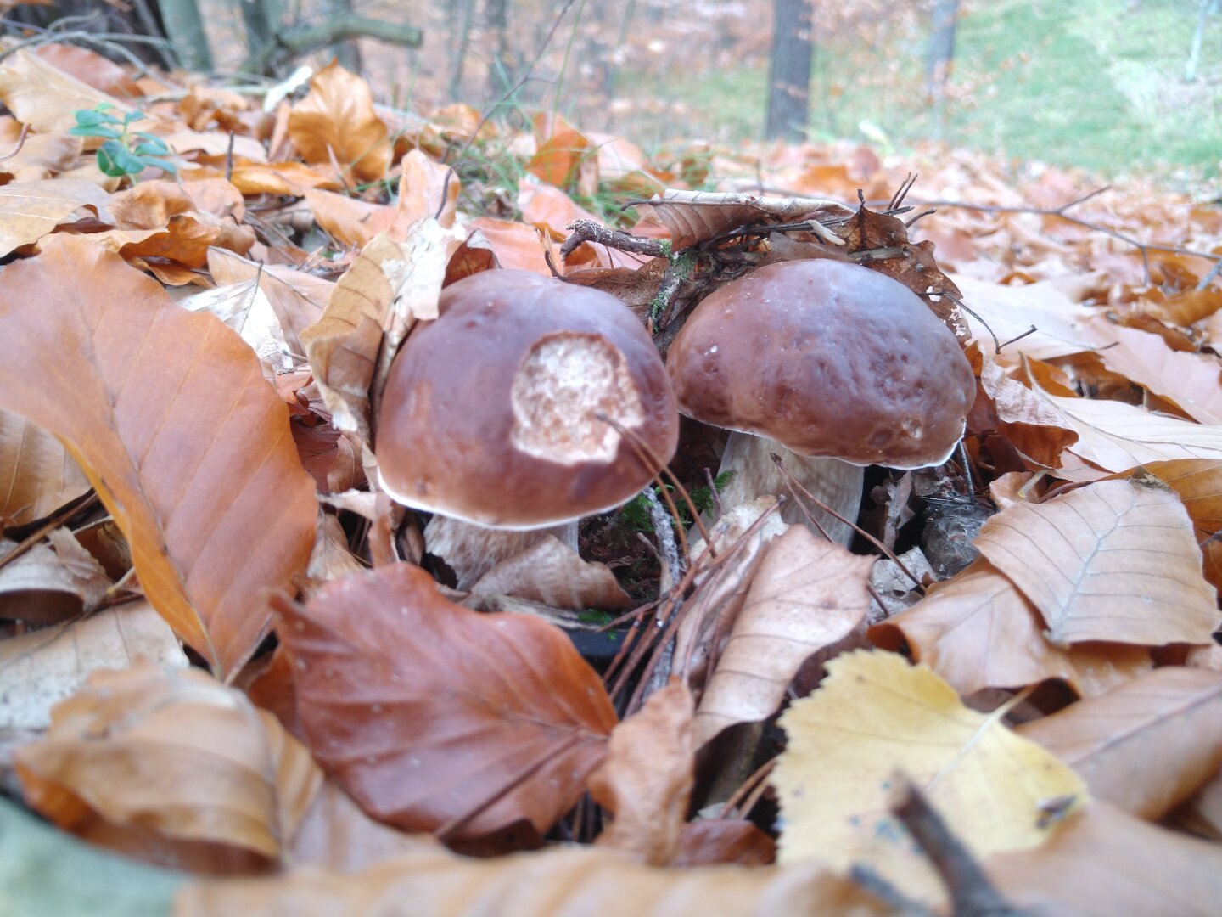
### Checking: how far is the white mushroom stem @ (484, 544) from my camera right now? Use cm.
19.3 centimeters

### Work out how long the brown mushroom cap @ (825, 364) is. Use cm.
6.8 centimeters

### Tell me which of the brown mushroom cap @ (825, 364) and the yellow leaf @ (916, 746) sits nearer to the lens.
the yellow leaf

